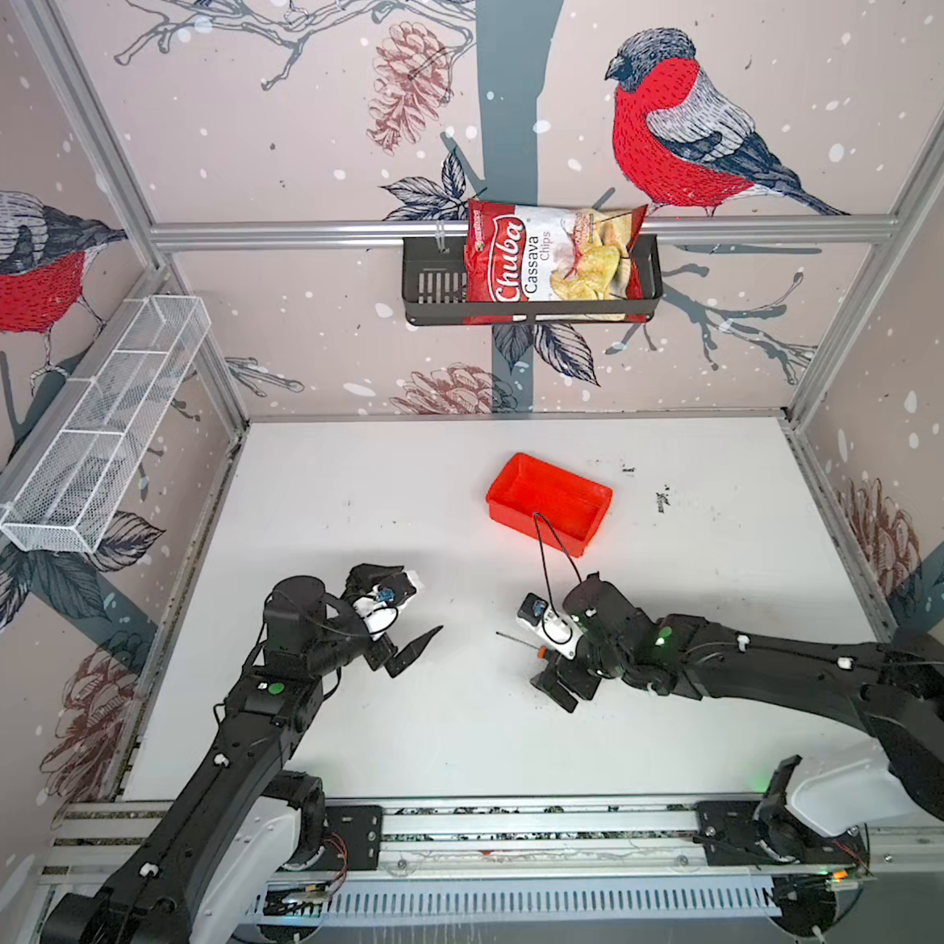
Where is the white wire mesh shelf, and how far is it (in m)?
(125, 398), 0.829 m
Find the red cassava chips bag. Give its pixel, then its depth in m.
(516, 251), 0.890 m
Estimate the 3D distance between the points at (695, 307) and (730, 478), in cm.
33.3
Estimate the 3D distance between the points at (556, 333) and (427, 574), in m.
0.53
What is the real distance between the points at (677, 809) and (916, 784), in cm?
39.4
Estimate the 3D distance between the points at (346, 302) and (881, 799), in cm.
101.7
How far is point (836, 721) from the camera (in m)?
0.50
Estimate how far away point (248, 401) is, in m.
1.24
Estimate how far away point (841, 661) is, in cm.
48.6
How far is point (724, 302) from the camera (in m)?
1.08
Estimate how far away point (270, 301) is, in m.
1.07
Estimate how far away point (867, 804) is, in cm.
54.6
